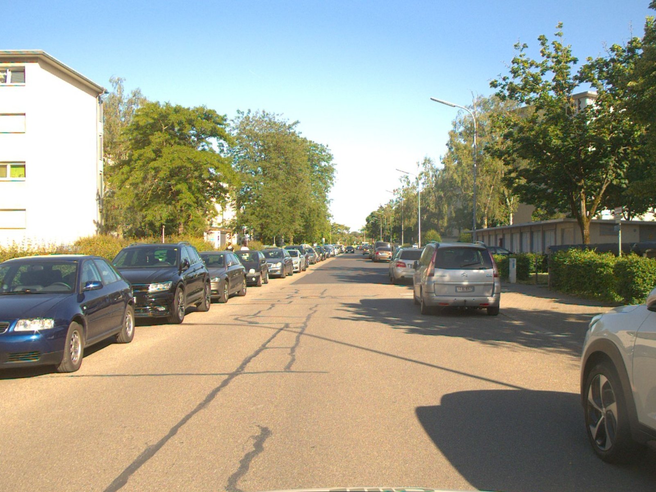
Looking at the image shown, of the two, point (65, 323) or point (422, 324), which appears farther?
point (422, 324)

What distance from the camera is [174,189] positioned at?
42.8 meters

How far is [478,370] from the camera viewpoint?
8105 millimetres

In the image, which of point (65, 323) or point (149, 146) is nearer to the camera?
point (65, 323)

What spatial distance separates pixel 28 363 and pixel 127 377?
1088 millimetres

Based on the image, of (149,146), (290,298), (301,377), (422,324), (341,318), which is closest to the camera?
(301,377)

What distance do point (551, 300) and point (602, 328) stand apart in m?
13.4

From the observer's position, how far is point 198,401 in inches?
258

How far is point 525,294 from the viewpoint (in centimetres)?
1979

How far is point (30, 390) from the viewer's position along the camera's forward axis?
24.3 feet

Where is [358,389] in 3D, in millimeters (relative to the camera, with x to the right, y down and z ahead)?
(326, 1450, 7037)

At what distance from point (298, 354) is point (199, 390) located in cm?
243

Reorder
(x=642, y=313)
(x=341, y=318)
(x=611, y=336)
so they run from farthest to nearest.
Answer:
(x=341, y=318) > (x=611, y=336) > (x=642, y=313)

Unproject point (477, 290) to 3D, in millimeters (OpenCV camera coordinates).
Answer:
(3314, 932, 14614)

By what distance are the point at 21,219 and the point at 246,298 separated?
971 inches

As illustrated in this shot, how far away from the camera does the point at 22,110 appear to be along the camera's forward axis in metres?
39.1

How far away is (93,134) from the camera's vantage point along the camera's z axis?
154ft

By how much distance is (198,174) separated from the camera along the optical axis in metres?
47.1

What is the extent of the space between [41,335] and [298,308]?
29.2 ft

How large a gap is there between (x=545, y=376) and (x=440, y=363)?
53.4 inches

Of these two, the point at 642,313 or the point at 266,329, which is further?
the point at 266,329

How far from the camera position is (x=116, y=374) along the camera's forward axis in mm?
8062

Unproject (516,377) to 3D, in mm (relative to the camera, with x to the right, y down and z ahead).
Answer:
(2209, 1471, 7703)
